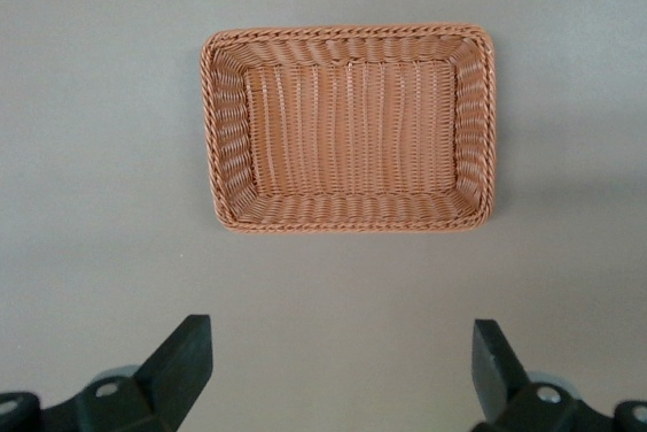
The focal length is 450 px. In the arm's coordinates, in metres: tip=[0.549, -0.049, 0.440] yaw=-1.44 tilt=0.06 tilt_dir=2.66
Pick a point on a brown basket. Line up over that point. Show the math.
Brown basket: at (348, 44)
Where the gripper would land: (373, 177)
Error right in the picture ≈ -0.026 m
Error up in the picture ≈ 0.168 m
Picture right, in the arm's axes = (cos(yaw), sin(yaw)) = (cos(-1.44), sin(-1.44)) = (0.130, -0.991)
Picture up, in the arm's axes = (-sin(yaw), cos(yaw)) = (0.991, 0.130)
Move = error right × picture right + error up × picture up = -0.026 × (0.130, -0.991) + 0.168 × (0.991, 0.130) = (0.163, 0.048) m
New position = tip + move = (0.549, -0.049) + (0.163, 0.048) = (0.712, -0.001) m
Distance to move = √(0.163² + 0.048²) = 0.170 m
Lined up to begin with (within 0.02 m)? 0.170 ≥ 0.02, so no
